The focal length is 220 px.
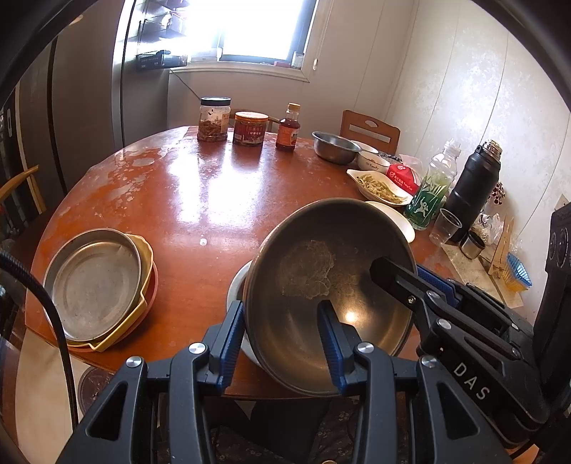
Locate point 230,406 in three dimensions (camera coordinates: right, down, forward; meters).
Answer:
(-0.110, 0.327, 0.362)

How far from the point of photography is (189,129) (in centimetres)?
67.5

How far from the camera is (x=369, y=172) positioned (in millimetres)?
566

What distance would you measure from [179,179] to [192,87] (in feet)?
3.870

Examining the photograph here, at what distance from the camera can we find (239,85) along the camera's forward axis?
1.103 metres

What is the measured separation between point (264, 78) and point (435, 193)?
4.221 feet

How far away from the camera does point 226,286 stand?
0.253 m

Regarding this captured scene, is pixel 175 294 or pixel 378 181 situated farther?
pixel 378 181

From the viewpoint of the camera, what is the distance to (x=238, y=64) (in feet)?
3.268

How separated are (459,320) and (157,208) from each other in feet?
1.326

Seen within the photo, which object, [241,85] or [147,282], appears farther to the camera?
[241,85]

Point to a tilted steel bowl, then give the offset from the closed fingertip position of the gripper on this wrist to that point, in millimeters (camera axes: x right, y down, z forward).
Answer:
(321, 271), offset (27, -19, 18)

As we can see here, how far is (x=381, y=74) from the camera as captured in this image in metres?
1.055

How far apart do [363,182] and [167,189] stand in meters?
0.460

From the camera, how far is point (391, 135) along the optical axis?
1177mm

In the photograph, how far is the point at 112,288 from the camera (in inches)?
7.12

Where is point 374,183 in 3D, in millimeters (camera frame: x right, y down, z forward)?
(249, -179, 544)

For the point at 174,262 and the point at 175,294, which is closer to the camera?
the point at 175,294

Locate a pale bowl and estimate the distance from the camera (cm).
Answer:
(236, 286), 20.5 cm

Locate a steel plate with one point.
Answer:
(93, 282)
